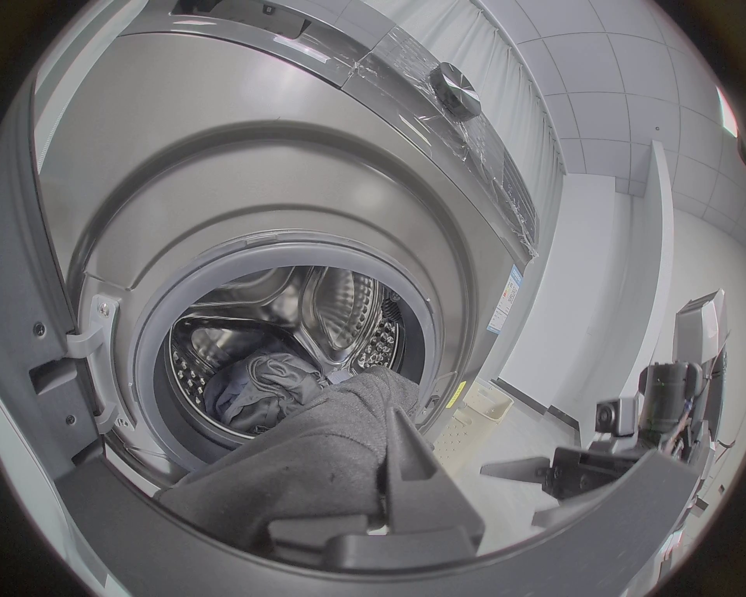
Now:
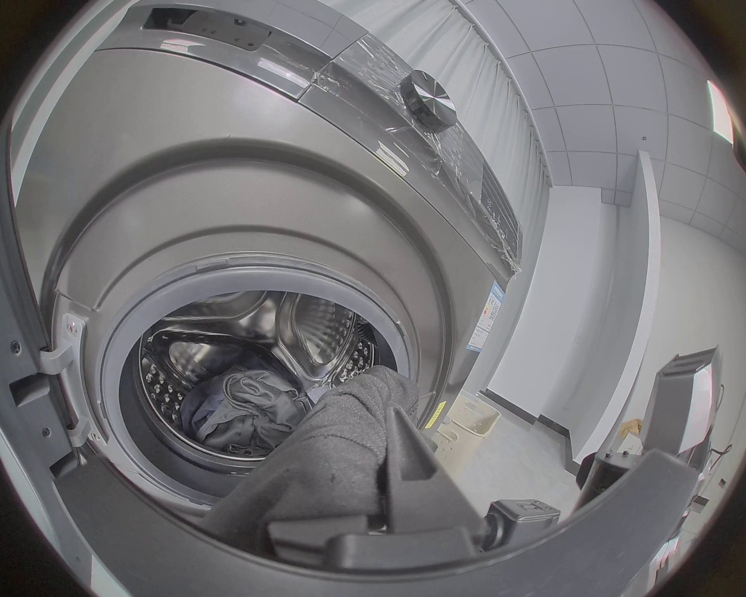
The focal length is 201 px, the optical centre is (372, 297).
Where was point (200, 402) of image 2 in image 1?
[223, 386]
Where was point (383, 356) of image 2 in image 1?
[409, 335]
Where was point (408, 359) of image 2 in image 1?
[435, 337]
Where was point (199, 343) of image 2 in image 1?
[220, 329]
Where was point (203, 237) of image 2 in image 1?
[249, 214]
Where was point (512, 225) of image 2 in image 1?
[530, 211]
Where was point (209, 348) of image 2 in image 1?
[231, 333]
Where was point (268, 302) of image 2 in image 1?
[290, 288]
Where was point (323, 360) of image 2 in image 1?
[342, 345]
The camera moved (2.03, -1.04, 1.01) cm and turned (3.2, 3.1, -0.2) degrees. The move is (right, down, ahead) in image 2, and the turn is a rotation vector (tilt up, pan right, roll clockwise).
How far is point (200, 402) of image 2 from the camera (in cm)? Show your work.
In image 1: (223, 386)
Lens distortion: too large to triangulate
Depth ≈ 29.9 cm
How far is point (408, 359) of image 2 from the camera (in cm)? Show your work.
In image 1: (435, 337)
Lens distortion: small
Corrected for the turn = (435, 337) rotated by (-3.2, -3.1, 0.2) degrees = (424, 348)
Parallax in x = 424 - 408 = 16 px
Pixels from centre = 424 - 372 = 52 px
Depth = (focal length × move right - pixels from centre × move ahead) / parallax = (201 × 2.03 - 52 × 1.01) / 16 = (408.03 - 52.52) / 16 = 355.51 / 16 = 22.2 cm
